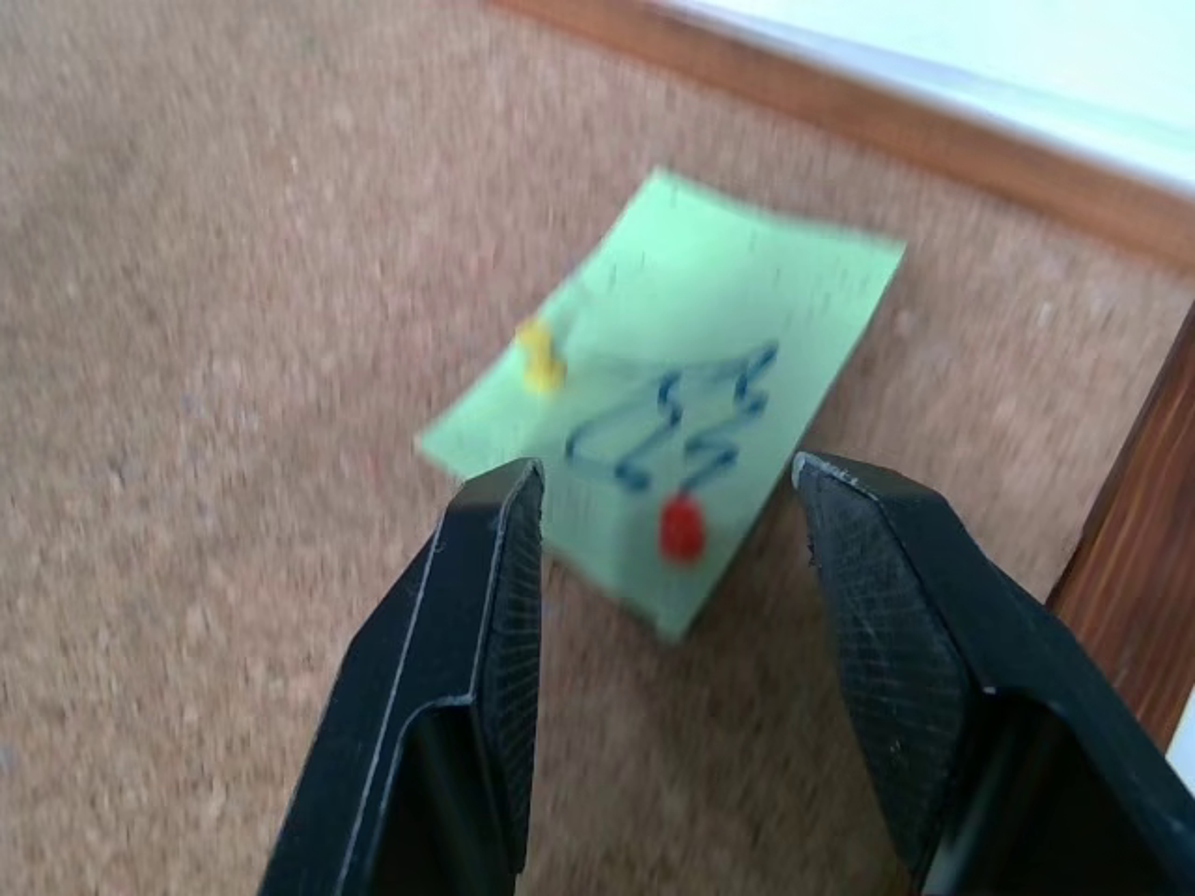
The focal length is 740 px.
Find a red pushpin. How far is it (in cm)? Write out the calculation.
Pixel: (682, 527)
Endpoints: (682, 493), (682, 562)
Span in the image = 562 - 493 = 69 px
Real span ≈ 1.1 cm
Depth = focal length * real span / span in the image = 740 * 1.1 / 69 = 11.8 cm
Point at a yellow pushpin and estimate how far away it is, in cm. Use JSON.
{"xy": [533, 336], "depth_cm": 13.5}
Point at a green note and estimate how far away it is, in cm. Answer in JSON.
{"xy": [706, 327], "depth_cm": 13.4}
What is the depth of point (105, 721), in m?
0.111
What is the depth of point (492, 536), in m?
0.081
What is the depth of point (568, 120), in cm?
16.5
